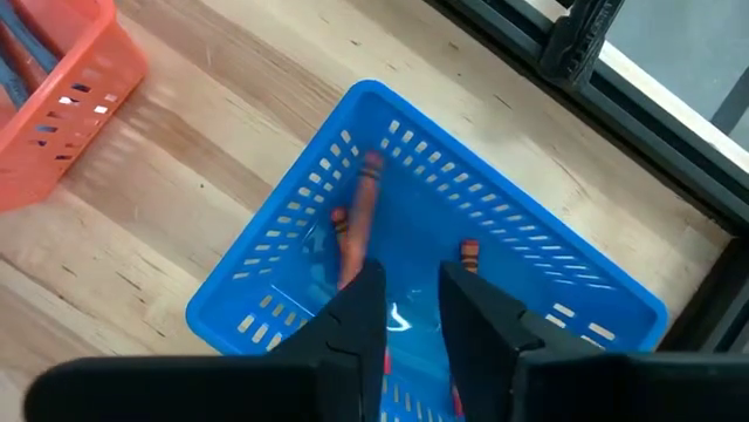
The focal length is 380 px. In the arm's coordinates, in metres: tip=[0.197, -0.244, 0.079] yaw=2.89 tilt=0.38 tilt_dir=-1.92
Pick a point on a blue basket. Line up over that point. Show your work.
Blue basket: at (448, 203)
Going straight down, the gripper lands at: (395, 250)
Error right in the picture ≈ 0.027 m
Error up in the picture ≈ 0.024 m
Picture right, in the arm's axes = (cos(yaw), sin(yaw)) = (cos(2.89), sin(2.89)) = (-0.969, 0.249)
Picture up, in the arm's axes = (-sin(yaw), cos(yaw)) = (-0.249, -0.969)
Move = error right × picture right + error up × picture up = 0.027 × (-0.969, 0.249) + 0.024 × (-0.249, -0.969) = (-0.032, -0.017) m
Goal = tip + move = (0.197, -0.244) + (-0.032, -0.017) = (0.165, -0.261) m
Distance to move = √((-0.032)² + (-0.017)²) = 0.036 m
Lined up before the move (within 0.02 m)? 0.036 ≥ 0.02, so no
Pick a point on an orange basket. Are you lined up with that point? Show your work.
Orange basket: at (48, 133)
Going straight down, the gripper lands at: (395, 250)
Error right in the picture ≈ -0.141 m
Error up in the picture ≈ 0.049 m
Picture right, in the arm's axes = (cos(yaw), sin(yaw)) = (cos(2.89), sin(2.89)) = (-0.969, 0.249)
Picture up, in the arm's axes = (-sin(yaw), cos(yaw)) = (-0.249, -0.969)
Move = error right × picture right + error up × picture up = -0.141 × (-0.969, 0.249) + 0.049 × (-0.249, -0.969) = (0.124, -0.083) m
Goal = tip + move = (0.197, -0.244) + (0.124, -0.083) = (0.321, -0.327) m
Distance to move = √(0.124² + (-0.083)²) = 0.149 m
Lined up (within 0.02 m)? 0.149 ≥ 0.02, so no
